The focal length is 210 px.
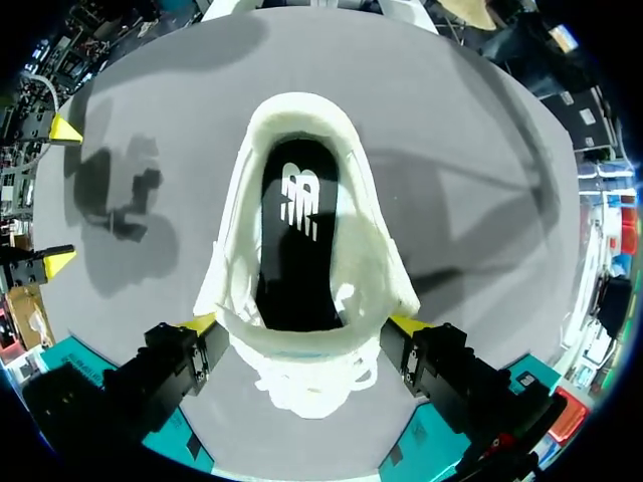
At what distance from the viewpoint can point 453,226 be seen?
0.209 metres

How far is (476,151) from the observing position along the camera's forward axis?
7.88 inches

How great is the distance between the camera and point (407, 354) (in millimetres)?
72

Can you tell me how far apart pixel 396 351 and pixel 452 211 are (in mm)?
195

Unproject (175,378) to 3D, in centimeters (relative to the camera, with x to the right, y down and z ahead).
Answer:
(-4.5, 4.4, 4.7)

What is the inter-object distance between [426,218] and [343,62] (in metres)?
0.207

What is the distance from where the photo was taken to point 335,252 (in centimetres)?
16.5

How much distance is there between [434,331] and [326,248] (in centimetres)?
11.0

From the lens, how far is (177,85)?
0.179 meters

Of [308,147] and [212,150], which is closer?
[308,147]

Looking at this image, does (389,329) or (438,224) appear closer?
(389,329)

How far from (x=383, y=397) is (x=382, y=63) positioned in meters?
0.444

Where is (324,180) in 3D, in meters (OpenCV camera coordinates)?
(0.008, -0.046, 0.159)

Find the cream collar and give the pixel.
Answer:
(233, 252)

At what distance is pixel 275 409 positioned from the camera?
0.740 feet

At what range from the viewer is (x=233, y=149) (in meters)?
0.194

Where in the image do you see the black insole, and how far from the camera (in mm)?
(299, 236), 166 mm

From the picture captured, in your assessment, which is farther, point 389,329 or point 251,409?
point 251,409

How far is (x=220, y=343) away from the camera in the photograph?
8.8 centimetres
